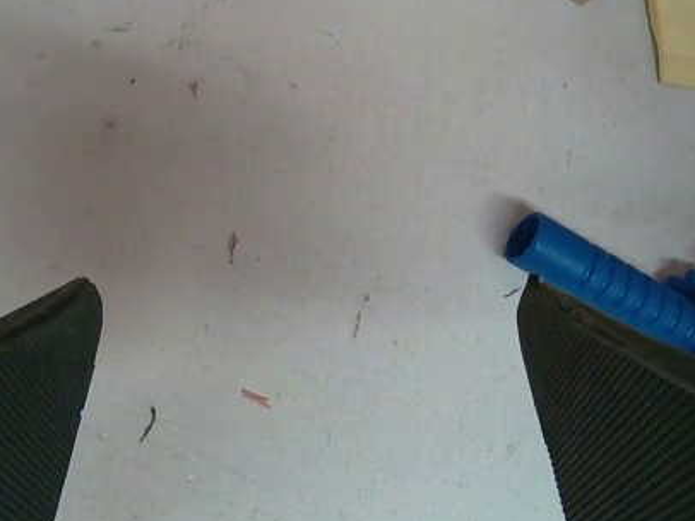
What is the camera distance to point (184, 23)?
0.253 m

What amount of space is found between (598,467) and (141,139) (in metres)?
0.189

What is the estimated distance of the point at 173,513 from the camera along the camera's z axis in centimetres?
22.8

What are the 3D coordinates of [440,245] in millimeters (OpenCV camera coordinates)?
(38, -6, 280)

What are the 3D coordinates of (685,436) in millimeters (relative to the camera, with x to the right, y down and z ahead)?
(43, 22, 88)

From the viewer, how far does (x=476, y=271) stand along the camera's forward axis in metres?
0.285

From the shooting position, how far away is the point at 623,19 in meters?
0.338

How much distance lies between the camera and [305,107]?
0.267m

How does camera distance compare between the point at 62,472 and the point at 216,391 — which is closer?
the point at 62,472

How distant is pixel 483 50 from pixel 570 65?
48 mm

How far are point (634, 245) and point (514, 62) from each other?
0.333ft

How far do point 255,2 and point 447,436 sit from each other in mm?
189

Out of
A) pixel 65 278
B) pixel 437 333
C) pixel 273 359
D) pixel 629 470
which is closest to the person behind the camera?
pixel 629 470

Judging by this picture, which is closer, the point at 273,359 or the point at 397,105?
the point at 273,359

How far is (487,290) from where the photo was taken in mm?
285

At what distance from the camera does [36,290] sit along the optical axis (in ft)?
0.727

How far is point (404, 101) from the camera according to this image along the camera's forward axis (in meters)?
0.284

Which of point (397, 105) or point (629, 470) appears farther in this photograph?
point (397, 105)

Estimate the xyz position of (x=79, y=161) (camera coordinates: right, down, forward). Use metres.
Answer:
(-0.095, -0.035, 0.232)

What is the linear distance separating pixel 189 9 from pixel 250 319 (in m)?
0.123

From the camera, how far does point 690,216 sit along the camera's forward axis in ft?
1.094

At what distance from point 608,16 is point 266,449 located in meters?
0.264

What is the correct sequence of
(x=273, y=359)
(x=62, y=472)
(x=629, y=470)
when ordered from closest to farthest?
(x=629, y=470) < (x=62, y=472) < (x=273, y=359)
